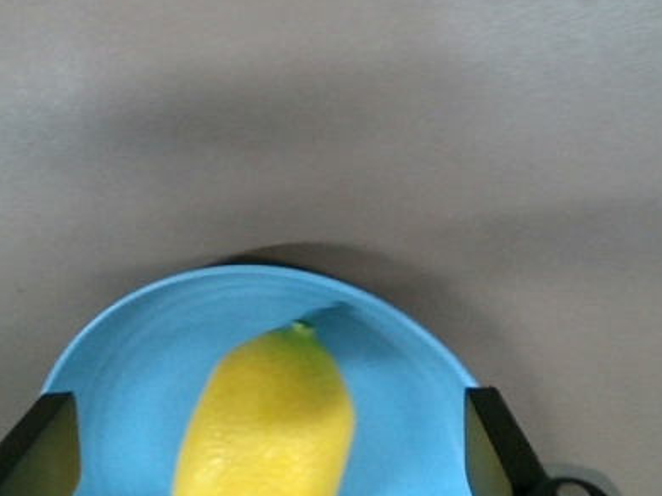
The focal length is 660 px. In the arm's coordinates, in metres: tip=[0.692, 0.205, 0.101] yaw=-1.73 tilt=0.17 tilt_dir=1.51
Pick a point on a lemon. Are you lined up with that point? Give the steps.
Lemon: pixel (265, 449)
Going straight down, the gripper lands at: (324, 287)
Offset right in the image ≈ -0.013 m
Offset up in the image ≈ -0.041 m
Image right, in the arm's axes = (cos(yaw), sin(yaw)) = (cos(-1.73), sin(-1.73)) = (-0.159, -0.987)
Image up, in the arm's axes = (-sin(yaw), cos(yaw)) = (0.987, -0.159)
Move = offset right × image right + offset up × image up = -0.013 × (-0.159, -0.987) + (-0.041) × (0.987, -0.159) = (-0.038, 0.019) m
New position = tip + move = (0.692, 0.205) + (-0.038, 0.019) = (0.654, 0.224) m
Distance to move = √((-0.038)² + 0.019²) = 0.042 m
Lined up (within 0.02 m)? 0.042 ≥ 0.02, so no
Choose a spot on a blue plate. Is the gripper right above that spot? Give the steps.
Blue plate: pixel (136, 367)
Going straight down, the gripper lands at: (324, 287)
Offset right in the image ≈ -0.081 m
Offset up in the image ≈ -0.040 m
Image right, in the arm's axes = (cos(yaw), sin(yaw)) = (cos(-1.73), sin(-1.73)) = (-0.159, -0.987)
Image up, in the arm's axes = (-sin(yaw), cos(yaw)) = (0.987, -0.159)
Move = offset right × image right + offset up × image up = -0.081 × (-0.159, -0.987) + (-0.040) × (0.987, -0.159) = (-0.027, 0.086) m
New position = tip + move = (0.692, 0.205) + (-0.027, 0.086) = (0.665, 0.291) m
Distance to move = √((-0.027)² + 0.086²) = 0.090 m
Lined up (within 0.02 m)? 0.090 ≥ 0.02, so no
